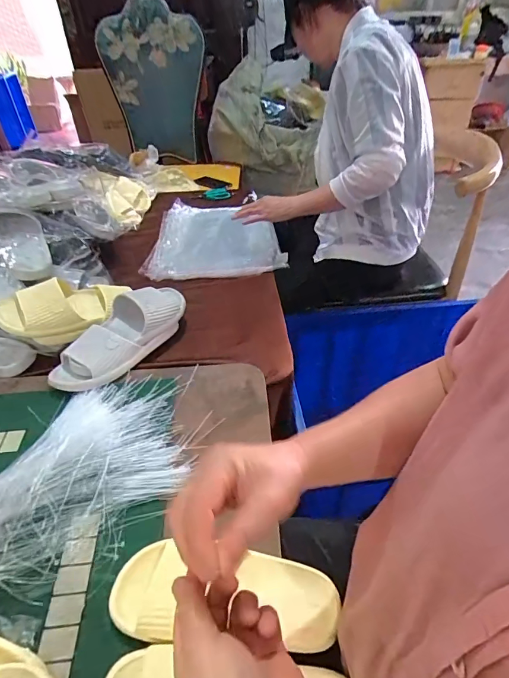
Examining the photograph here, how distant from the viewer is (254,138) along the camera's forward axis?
1.77 m

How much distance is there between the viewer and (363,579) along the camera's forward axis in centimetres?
36.9

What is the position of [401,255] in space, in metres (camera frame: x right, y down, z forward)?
(0.397, -0.226, 1.042)

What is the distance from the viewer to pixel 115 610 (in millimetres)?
421

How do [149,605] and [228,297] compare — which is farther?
[228,297]

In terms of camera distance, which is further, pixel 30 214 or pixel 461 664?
pixel 30 214

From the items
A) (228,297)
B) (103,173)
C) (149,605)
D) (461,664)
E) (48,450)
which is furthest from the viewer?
(103,173)

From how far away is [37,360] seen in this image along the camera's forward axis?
73.2 centimetres

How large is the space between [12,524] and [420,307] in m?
1.03

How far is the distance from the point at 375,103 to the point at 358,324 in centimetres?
53.4

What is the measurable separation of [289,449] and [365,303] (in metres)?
0.83

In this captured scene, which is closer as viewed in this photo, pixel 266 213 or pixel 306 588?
pixel 306 588

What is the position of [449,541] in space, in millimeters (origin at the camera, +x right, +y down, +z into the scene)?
(121, 126, 239)

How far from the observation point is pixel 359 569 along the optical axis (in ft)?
1.27

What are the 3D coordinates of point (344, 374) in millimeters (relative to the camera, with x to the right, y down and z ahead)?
(261, 104, 1123)

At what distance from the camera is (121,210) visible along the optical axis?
121.4 centimetres

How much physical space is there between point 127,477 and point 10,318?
0.40 meters

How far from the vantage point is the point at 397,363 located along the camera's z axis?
3.744ft

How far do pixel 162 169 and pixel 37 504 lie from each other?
149.5 cm

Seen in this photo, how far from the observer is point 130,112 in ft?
6.59

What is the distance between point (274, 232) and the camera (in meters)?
1.05

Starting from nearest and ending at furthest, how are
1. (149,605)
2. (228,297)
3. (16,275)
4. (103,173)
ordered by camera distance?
1. (149,605)
2. (16,275)
3. (228,297)
4. (103,173)

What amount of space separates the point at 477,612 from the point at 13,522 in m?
0.53
